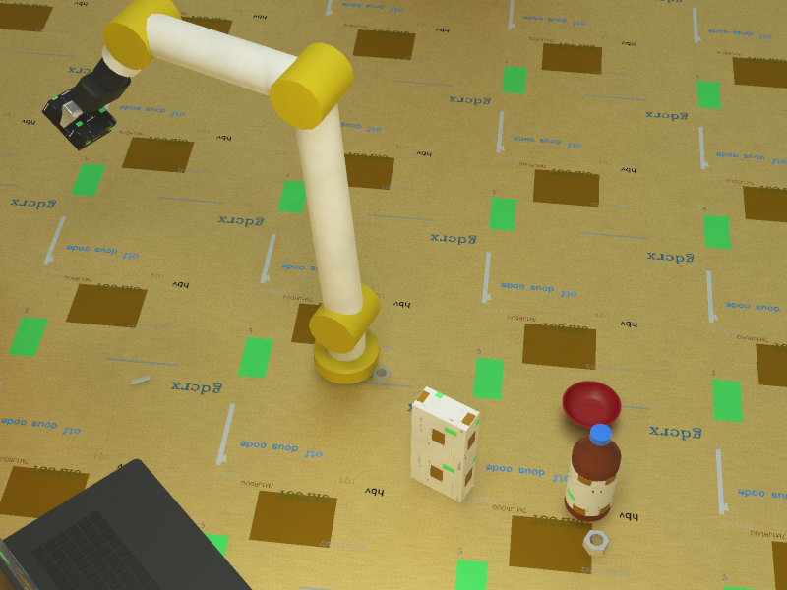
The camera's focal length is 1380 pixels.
Query: how far is the bottle at pixel x=592, y=475 from the bowl at pixel x=591, y=404 in real life
(A) 0.17 m (B) 0.25 m (C) 0.09 m (D) 0.12 m
Result: (B) 0.25 m
Query: What's the range from the camera to the box at pixel x=81, y=125?
(A) 2.13 m (B) 1.36 m (C) 0.87 m
Result: (A) 2.13 m
Query: Is the bottle at pixel x=592, y=475 further away from the camera than the surface at x=75, y=48?
(A) Yes (B) No
Result: (B) No
Query: how far away is the bowl at pixel x=591, y=404 from the camera in this shot
(A) 2.19 m (B) 3.79 m
Result: (A) 2.19 m
Query: What distance separates the nut at pixel x=597, y=537 from the camera?
(A) 0.54 m (B) 2.02 m (C) 1.04 m
Result: (B) 2.02 m
Query: I need the depth offset of the surface at x=218, y=211 relative to the surface at x=231, y=52, please.
(A) 0.59 m (B) 0.40 m
Result: (A) 0.59 m
Query: For this image, determine the depth of the surface at x=68, y=524.
(A) 1.43 m (B) 2.03 m (C) 1.01 m
Result: (B) 2.03 m
